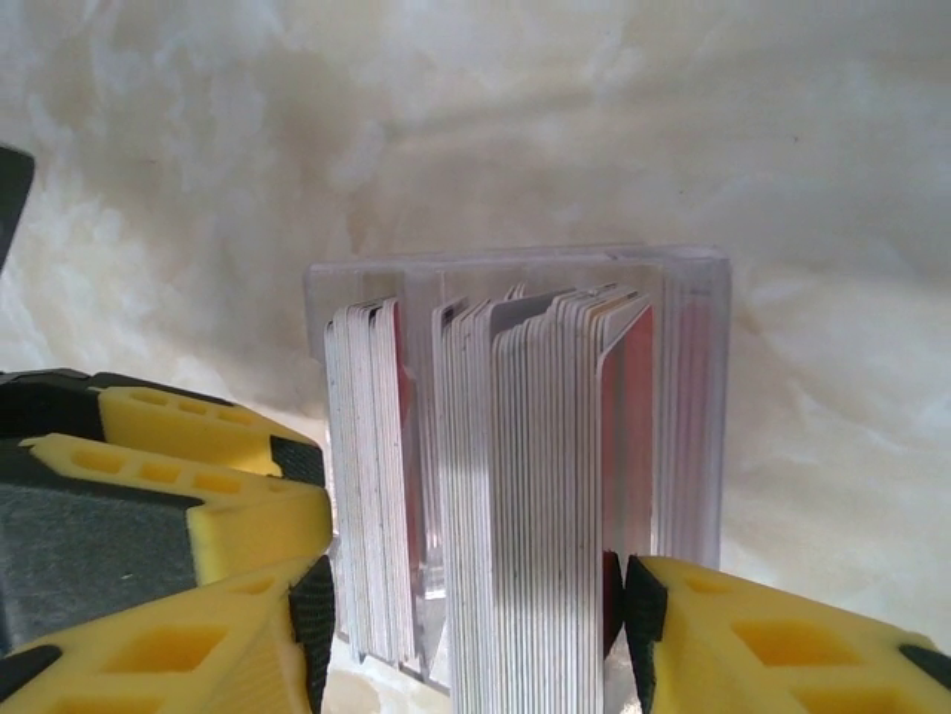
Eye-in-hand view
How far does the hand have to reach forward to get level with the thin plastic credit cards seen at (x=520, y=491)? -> ~0.010 meters
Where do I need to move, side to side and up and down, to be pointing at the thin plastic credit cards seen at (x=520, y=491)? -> right by 0.007 meters; up by 0.011 meters
